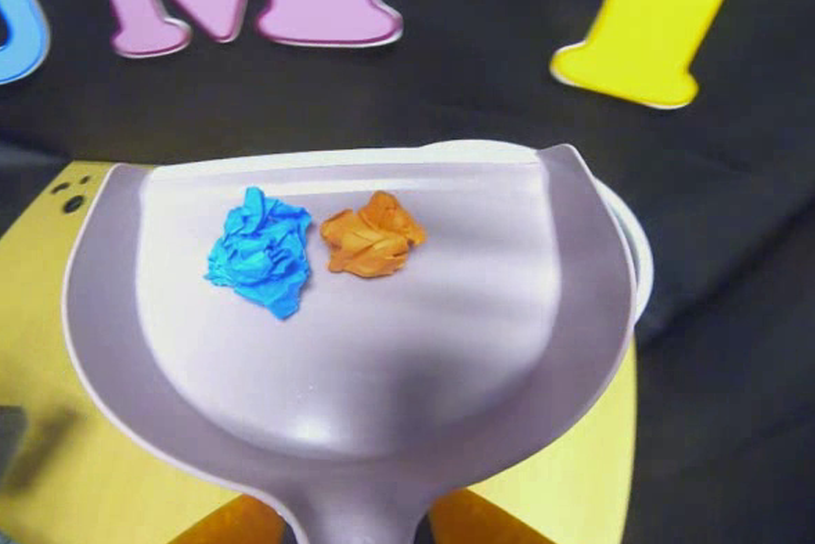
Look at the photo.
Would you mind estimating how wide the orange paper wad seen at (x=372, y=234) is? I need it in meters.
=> Around 0.042 meters, I'd say.
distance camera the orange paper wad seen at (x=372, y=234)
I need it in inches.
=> 7.0 inches from the camera.
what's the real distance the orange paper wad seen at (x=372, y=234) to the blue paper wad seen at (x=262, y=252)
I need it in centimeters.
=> Best guess: 4.5 centimeters.
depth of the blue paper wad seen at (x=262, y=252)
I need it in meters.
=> 0.175 meters.
